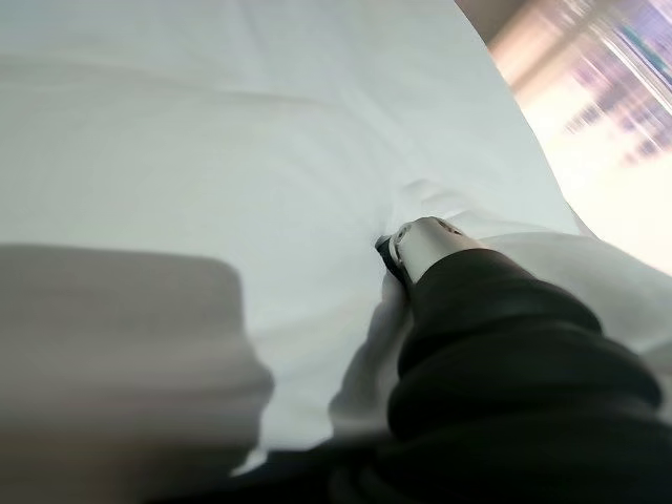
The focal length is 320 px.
- camera to pixel (55, 452) distance pls
[A] 4.2 in
[B] 7.2 in
[C] 2.4 in
- [A] 4.2 in
- Which lies at a shorter distance from the camera: pixel (44, 406) or pixel (480, 62)?
[A] pixel (480, 62)
[B] pixel (44, 406)
- [B] pixel (44, 406)
- For this image, determine the depth of pixel (411, 55).
[A] 28.6 in
[B] 16.8 in
[C] 48.5 in
[D] 82.4 in
- [B] 16.8 in
- Depth ordering question: pixel (364, 107) in front of pixel (418, 102) relative to the camera?
[A] Yes
[B] No
- [A] Yes
- So is pixel (348, 91) further from the camera than 7 in, would you say?
[A] No
[B] Yes
- [B] Yes
- Give me the direct distance from pixel (348, 91) to pixel (55, 452).
[A] 26.3 in
[B] 13.4 in
[C] 6.8 in
- [B] 13.4 in
